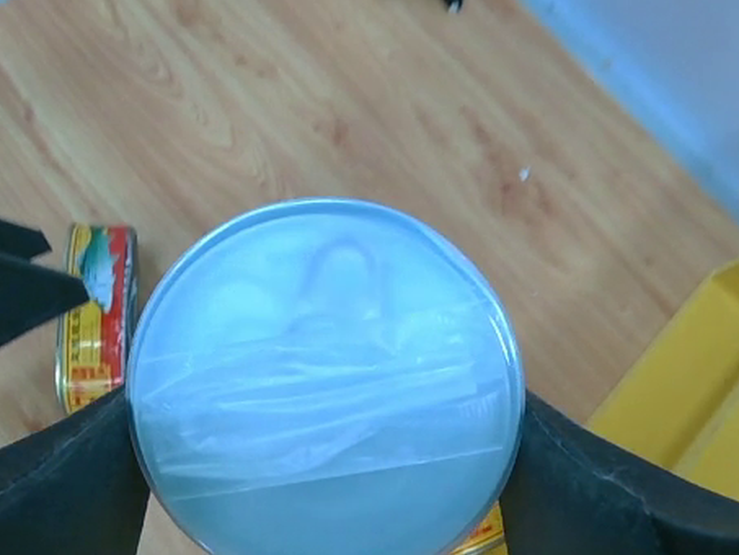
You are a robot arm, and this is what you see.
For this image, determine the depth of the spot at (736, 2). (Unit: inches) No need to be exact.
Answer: 21
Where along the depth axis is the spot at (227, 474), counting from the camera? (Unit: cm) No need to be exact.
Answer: 12
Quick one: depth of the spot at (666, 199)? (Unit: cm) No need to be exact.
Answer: 60
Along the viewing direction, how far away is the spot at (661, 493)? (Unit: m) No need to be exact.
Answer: 0.08
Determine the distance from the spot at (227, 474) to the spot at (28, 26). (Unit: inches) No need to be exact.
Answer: 24
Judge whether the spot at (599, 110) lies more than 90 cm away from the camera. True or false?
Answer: false
